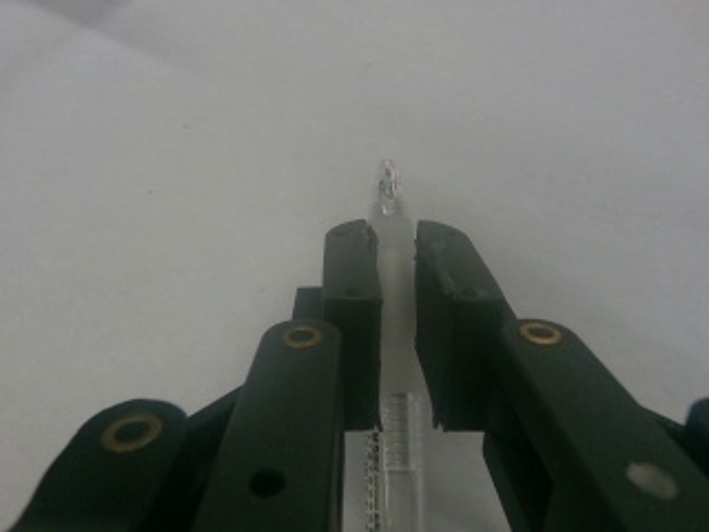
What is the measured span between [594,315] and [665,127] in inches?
2.78

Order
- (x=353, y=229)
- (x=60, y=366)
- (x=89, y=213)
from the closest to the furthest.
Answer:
(x=353, y=229)
(x=60, y=366)
(x=89, y=213)

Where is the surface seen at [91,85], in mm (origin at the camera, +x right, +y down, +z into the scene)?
(-92, -63, 168)

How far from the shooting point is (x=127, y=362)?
4.88 inches

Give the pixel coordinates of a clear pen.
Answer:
(391, 193)

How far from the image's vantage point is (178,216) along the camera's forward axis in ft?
0.468

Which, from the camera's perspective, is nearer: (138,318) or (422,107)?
(138,318)

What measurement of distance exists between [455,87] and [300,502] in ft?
0.475

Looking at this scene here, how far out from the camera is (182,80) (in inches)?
6.59

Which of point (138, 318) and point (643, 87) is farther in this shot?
point (643, 87)

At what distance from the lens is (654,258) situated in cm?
13.0

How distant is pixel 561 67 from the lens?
16.1 centimetres

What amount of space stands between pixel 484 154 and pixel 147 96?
11.4cm

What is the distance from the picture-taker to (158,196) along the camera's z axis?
146 mm

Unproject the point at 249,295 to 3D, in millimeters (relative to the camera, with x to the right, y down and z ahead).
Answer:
(-28, 8, 130)

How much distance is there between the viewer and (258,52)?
0.172m

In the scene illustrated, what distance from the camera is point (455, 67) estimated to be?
163 millimetres

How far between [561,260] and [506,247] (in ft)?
0.050
